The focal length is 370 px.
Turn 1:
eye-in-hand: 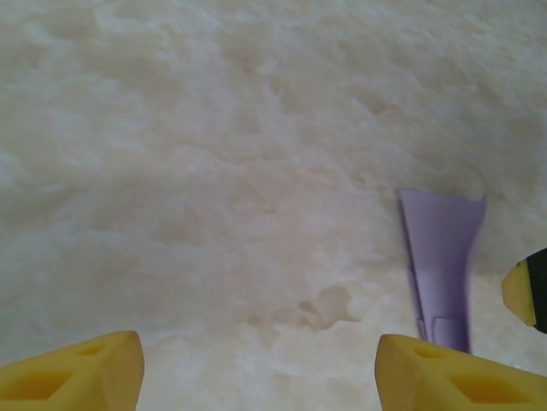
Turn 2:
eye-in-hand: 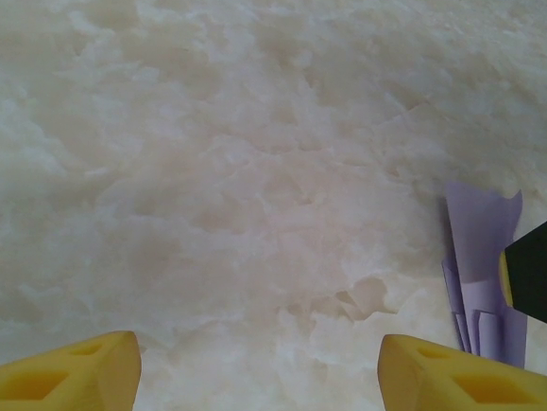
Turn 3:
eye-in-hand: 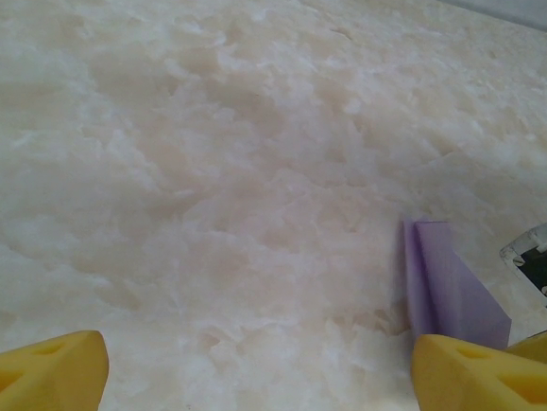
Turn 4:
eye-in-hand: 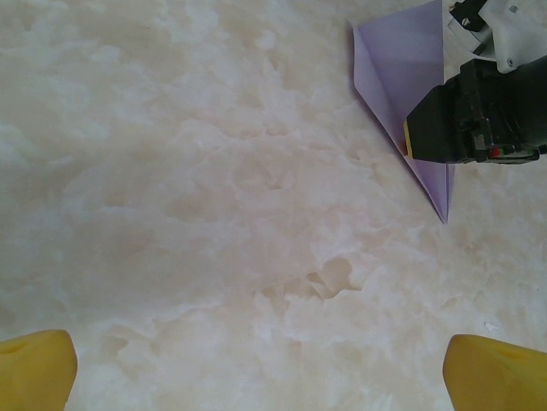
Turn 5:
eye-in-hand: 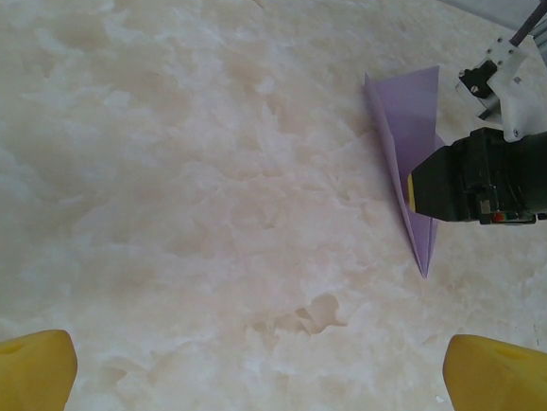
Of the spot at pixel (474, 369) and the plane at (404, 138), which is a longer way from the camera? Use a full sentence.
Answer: Measured from the camera, the farther of the spot at pixel (474, 369) and the plane at (404, 138) is the plane at (404, 138).
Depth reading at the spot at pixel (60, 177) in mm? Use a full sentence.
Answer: The spot at pixel (60, 177) lies at roughly 229 mm from the camera.
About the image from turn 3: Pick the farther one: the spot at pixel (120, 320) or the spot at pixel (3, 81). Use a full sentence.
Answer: Of the spot at pixel (120, 320) and the spot at pixel (3, 81), the one with the larger depth is the spot at pixel (3, 81).
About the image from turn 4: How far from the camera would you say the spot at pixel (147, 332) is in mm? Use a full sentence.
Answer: The spot at pixel (147, 332) is at a depth of 200 mm.
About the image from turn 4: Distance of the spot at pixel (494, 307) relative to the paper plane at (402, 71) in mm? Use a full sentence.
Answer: The paper plane at (402, 71) and the spot at pixel (494, 307) sit about 230 mm from each other.
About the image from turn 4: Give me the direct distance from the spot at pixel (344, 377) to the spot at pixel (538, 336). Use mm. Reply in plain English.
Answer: Straight-line distance, the spot at pixel (344, 377) to the spot at pixel (538, 336): 219 mm.
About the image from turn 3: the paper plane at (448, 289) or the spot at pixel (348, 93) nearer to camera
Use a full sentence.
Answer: From the camera's viewpoint, the closer of the paper plane at (448, 289) and the spot at pixel (348, 93) is the paper plane at (448, 289).
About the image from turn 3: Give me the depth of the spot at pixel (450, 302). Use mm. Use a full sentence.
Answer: Looking through the camera, the spot at pixel (450, 302) is about 306 mm away.
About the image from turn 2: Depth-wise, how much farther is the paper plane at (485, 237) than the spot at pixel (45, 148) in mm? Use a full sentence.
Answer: The depth of the paper plane at (485, 237) exceeds that of the spot at pixel (45, 148) by 77 mm.
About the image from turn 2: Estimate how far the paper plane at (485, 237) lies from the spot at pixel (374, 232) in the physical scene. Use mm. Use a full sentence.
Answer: The real-world distance between the spot at pixel (374, 232) and the paper plane at (485, 237) is approximately 95 mm.
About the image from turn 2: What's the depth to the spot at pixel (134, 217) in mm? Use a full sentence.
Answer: Along the camera's viewing axis, the spot at pixel (134, 217) is 221 mm out.
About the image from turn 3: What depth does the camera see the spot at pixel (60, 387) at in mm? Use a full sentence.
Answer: The spot at pixel (60, 387) has a depth from the camera of 72 mm.
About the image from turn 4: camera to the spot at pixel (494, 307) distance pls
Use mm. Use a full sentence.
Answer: The range from the camera to the spot at pixel (494, 307) is 332 mm.
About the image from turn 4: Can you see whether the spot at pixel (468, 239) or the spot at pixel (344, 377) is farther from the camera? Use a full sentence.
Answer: Comparing the spot at pixel (344, 377) and the spot at pixel (468, 239), the more distant object is the spot at pixel (468, 239).
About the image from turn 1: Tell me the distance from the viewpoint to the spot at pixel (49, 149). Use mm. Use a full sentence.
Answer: The depth at the spot at pixel (49, 149) is 228 mm.
